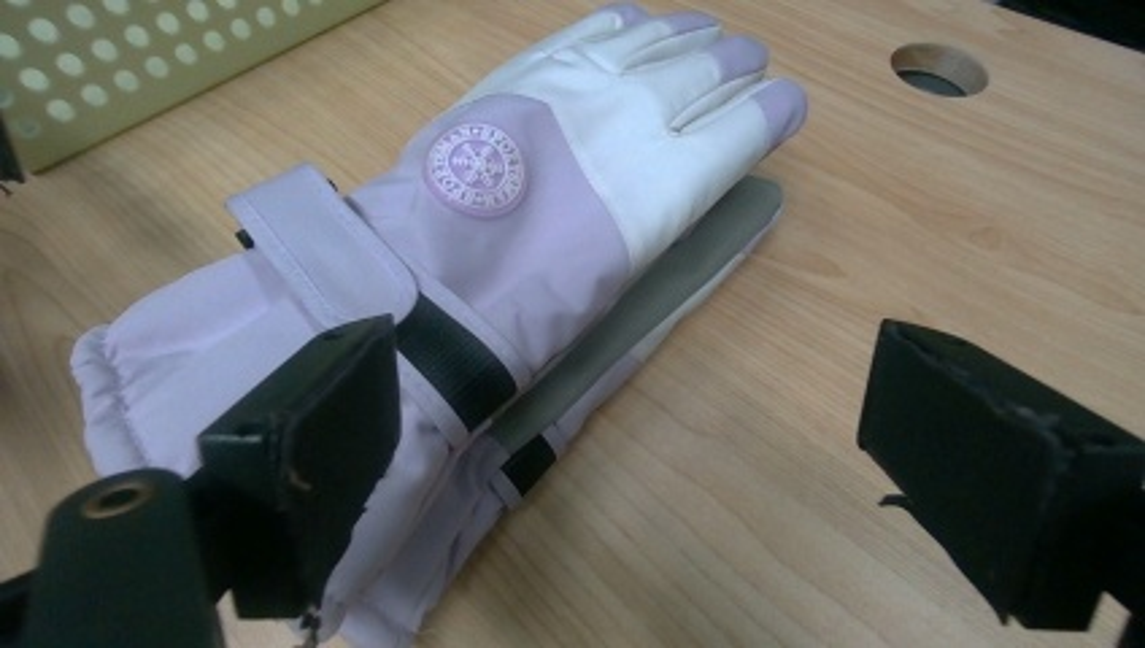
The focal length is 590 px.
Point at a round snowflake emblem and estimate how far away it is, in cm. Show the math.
Location: (473, 163)
Edge pixels: (428, 170), (525, 170)
Size in pixels = 525 - 428 = 97 px
Physical size: about 2.7 cm
Distance = focal length * physical size / size in pixels = 590 * 2.7 / 97 = 16.4 cm
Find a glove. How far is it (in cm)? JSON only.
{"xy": [549, 182], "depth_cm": 17.0}
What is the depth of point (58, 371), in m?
0.214
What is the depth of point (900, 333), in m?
0.085
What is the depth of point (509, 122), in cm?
17.0
